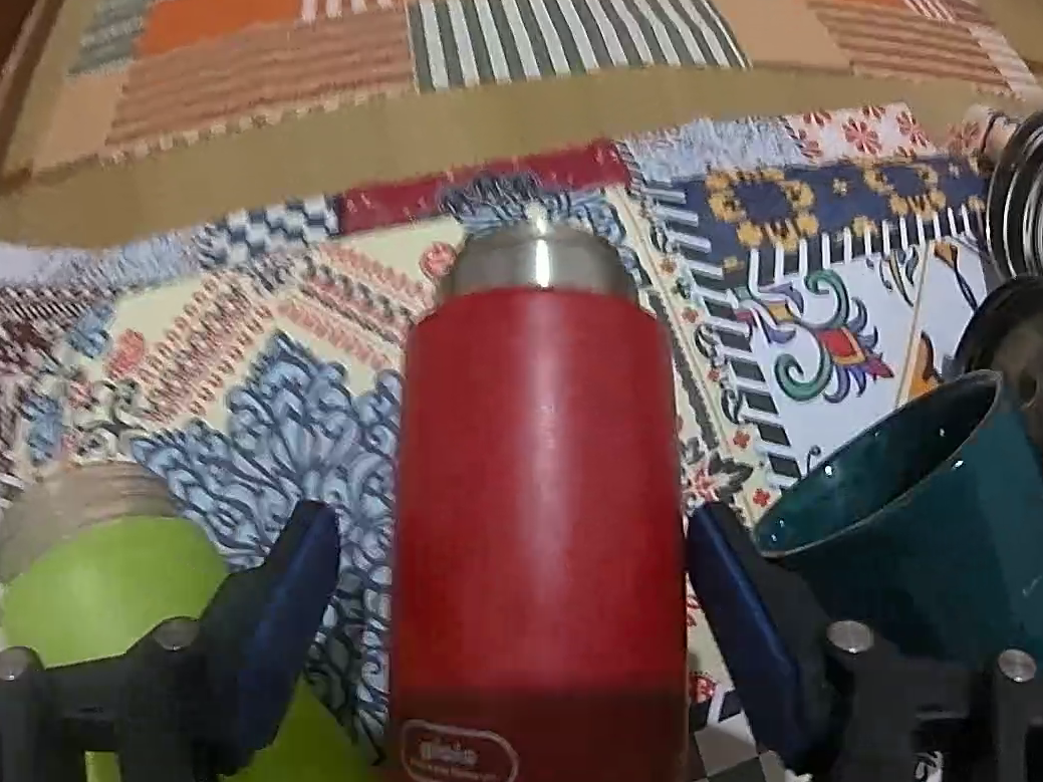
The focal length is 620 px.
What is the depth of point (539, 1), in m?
0.499
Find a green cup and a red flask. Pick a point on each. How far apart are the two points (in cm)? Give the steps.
Green cup: pixel (927, 532), depth ~ 8.8 cm
Red flask: pixel (537, 650), depth ~ 8.6 cm
Gap in the image plane ~ 7.1 cm
Depth gap = 8.8 - 8.6 = 0.2 cm
Distance = sqrt(gap in the image plane**2 + depth gap**2) = sqrt(7.1**2 + 0.2**2) = 7.1 cm
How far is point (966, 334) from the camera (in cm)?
16.0
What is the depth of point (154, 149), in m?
0.427
